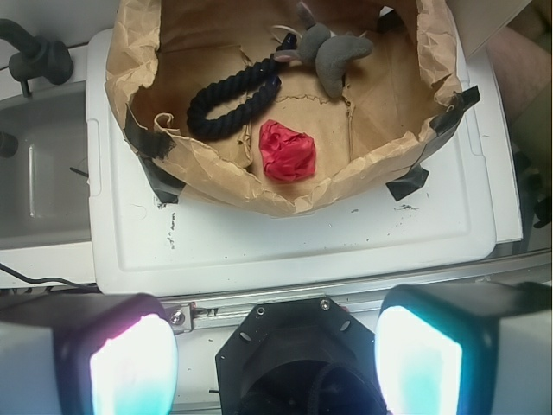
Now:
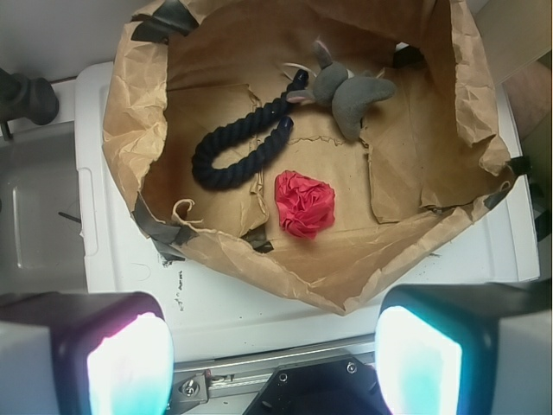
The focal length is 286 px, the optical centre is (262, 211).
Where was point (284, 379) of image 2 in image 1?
[262, 312]
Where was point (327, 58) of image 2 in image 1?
[310, 18]
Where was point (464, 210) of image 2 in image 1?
[413, 133]
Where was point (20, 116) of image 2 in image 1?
[39, 75]
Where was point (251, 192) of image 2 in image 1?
[238, 141]
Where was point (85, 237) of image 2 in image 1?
[90, 180]
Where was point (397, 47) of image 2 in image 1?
[381, 13]
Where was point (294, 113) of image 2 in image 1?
[282, 74]
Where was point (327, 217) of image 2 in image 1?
[307, 166]
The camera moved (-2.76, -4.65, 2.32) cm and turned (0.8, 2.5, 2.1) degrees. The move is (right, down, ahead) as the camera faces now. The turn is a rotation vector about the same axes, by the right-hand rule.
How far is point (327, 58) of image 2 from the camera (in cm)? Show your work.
In image 1: (310, 18)
Lens distortion: too large to triangulate
Depth ≈ 23.6 cm
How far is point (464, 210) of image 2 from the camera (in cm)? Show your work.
In image 1: (413, 133)
Lens distortion: too large to triangulate
Depth ≈ 14.8 cm
